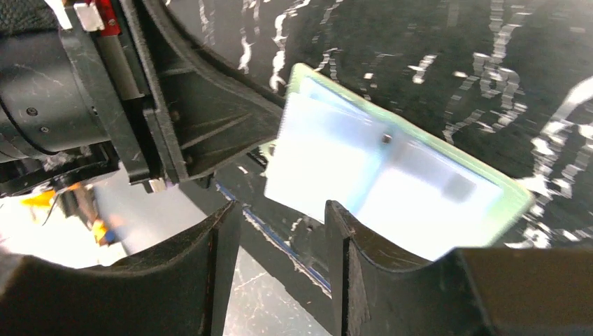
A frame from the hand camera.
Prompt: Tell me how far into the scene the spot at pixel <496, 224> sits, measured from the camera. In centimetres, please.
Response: 16.8 cm

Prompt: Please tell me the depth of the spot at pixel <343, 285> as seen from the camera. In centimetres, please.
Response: 9.6 cm

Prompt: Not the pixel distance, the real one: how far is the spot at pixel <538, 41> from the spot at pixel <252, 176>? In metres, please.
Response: 0.230 m

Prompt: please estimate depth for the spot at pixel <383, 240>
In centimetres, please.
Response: 9.3 cm

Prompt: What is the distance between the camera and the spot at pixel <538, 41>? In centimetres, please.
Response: 13.1 cm

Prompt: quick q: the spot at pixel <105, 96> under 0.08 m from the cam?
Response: no

